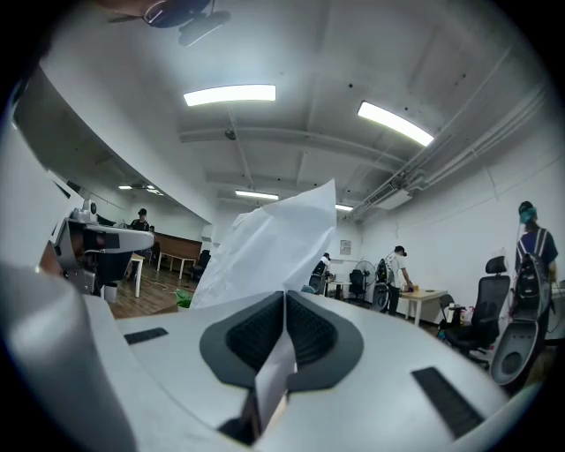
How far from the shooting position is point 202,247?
4.474 meters

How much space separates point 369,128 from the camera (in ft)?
6.373

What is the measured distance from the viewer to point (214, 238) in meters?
4.600

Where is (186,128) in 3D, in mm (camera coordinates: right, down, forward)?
(-2275, -2257, 2225)

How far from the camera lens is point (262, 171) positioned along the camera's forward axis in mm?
3570

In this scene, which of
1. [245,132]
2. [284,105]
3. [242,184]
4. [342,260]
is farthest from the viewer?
[342,260]

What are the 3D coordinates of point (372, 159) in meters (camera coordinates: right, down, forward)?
(1.841, -1.443, 2.384)

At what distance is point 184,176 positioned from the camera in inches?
112.22

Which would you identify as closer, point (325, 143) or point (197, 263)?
point (325, 143)

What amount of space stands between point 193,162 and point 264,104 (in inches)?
96.98

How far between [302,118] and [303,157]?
2.845 feet

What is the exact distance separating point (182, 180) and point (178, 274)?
3454 mm

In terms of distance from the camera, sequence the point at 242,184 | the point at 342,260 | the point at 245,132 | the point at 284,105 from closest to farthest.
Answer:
1. the point at 284,105
2. the point at 245,132
3. the point at 242,184
4. the point at 342,260

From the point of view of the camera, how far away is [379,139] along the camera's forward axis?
2.084 m

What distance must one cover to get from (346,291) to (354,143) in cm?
434.5

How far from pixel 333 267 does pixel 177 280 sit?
5.182 meters

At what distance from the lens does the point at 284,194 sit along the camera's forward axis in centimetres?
424.8

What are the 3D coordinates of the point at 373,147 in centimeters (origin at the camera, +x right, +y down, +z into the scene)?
(185.2, -168.0, 229.9)

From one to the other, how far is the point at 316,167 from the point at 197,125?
2.954 metres

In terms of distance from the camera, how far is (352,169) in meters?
2.972

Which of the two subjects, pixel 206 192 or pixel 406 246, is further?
pixel 206 192

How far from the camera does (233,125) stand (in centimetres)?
175.4

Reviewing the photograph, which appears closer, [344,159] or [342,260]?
[344,159]
